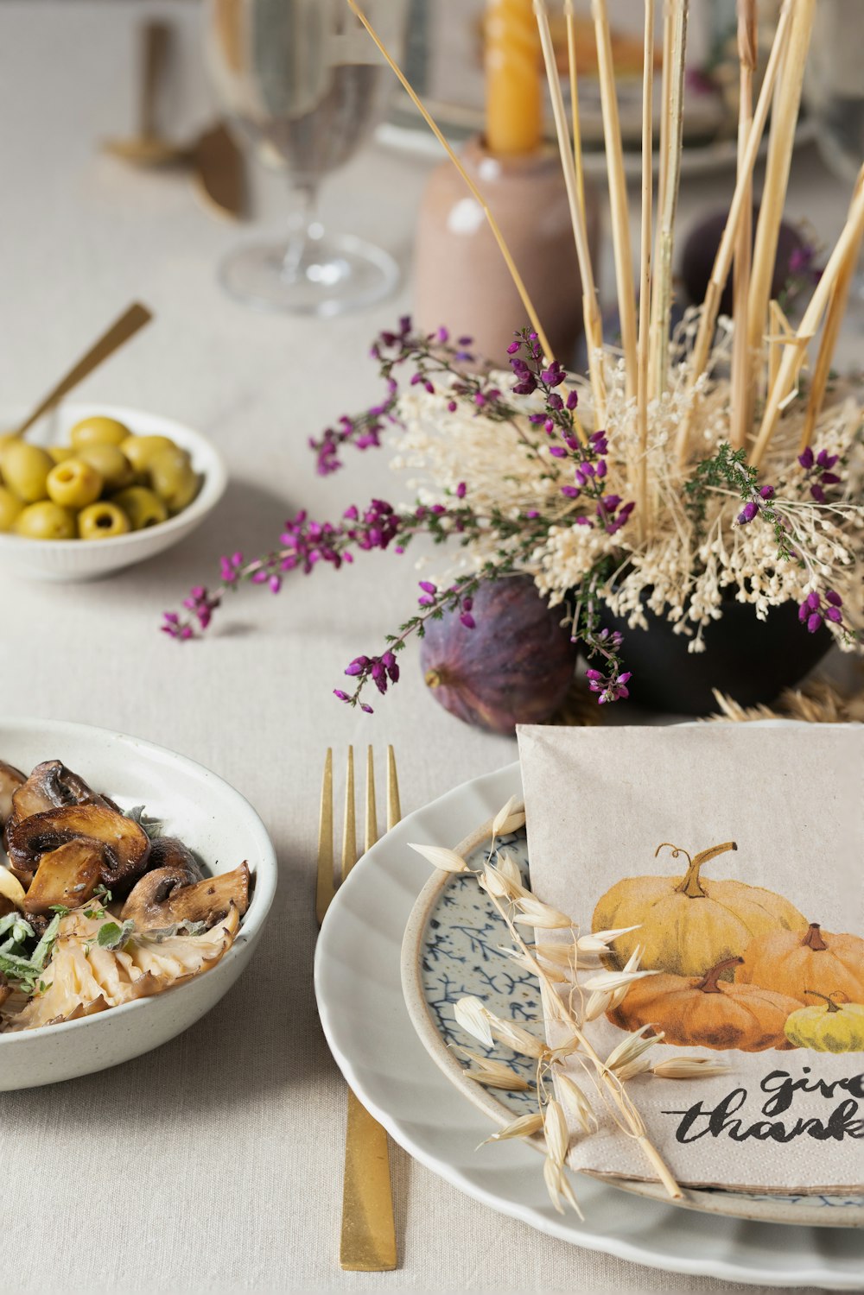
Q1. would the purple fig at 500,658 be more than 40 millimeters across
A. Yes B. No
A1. A.

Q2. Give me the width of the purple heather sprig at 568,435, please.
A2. 2.2 centimeters

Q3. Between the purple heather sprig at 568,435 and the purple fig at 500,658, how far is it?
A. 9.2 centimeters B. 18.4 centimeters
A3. A.

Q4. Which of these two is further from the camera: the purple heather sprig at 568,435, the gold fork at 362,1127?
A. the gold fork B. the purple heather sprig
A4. B.

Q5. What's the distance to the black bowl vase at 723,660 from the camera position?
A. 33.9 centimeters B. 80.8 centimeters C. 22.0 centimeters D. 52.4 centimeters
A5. B.

